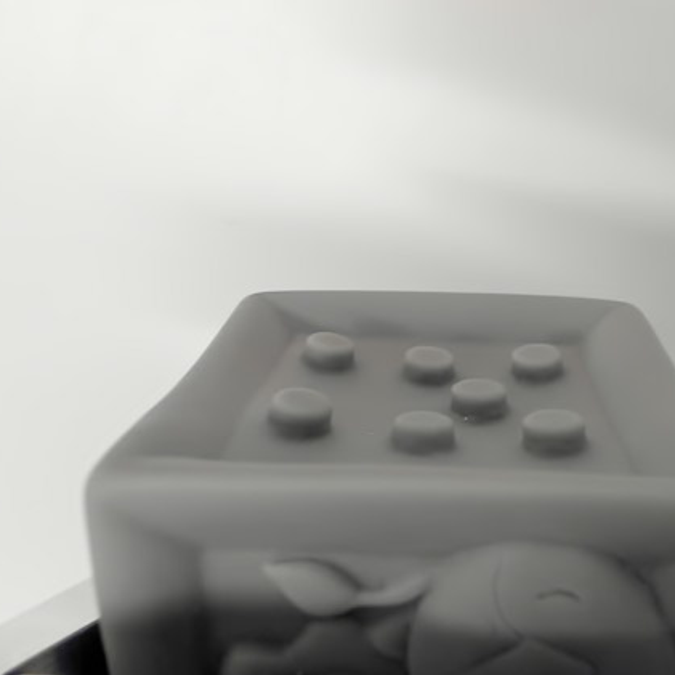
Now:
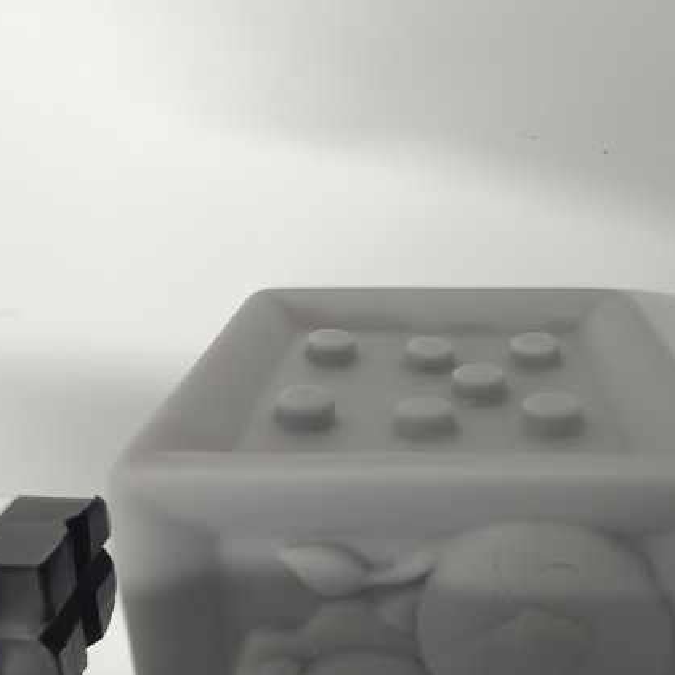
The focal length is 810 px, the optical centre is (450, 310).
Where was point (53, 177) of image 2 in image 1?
[264, 158]
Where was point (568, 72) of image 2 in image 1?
[512, 122]
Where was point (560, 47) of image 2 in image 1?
[508, 111]
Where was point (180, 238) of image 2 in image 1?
[321, 191]
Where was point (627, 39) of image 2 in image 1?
[540, 109]
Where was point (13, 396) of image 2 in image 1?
[230, 266]
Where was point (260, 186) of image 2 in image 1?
[363, 168]
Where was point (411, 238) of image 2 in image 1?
[433, 197]
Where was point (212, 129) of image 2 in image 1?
[342, 139]
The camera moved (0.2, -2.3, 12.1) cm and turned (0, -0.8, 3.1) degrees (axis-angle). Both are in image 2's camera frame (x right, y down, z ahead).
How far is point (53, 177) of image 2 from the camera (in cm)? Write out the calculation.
Match in image 1: (264, 158)
Lens distortion: small
Without the rotation = (264, 158) rotated by (0, 0.8, -3.1) degrees = (268, 168)
Disparity in x = 268 − 53 = 215 px
Pixels from centre = 268 − 450 = -182 px
Depth = (focal length × move right − pixels from centre × move ahead) / disparity = (810 × 0.2 − (-182) × 12.1) / 215 = (162 − (-2202.2)) / 215 = 2364.2 / 215 = 11.0 cm
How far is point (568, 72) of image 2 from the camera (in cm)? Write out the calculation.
Match in image 1: (512, 122)
Lens distortion: small
Without the rotation = (512, 122) rotated by (0, 0.8, -3.1) degrees = (513, 118)
Disparity in x = 513 − 568 = -55 px
Pixels from centre = 513 − 450 = 63 px
Depth = (focal length × move right − pixels from centre × move ahead) / disparity = (810 × 0.2 − 63 × 12.1) / (-55) = (162 − 762.3) / (-55) = -600.3 / (-55) = 10.9 cm
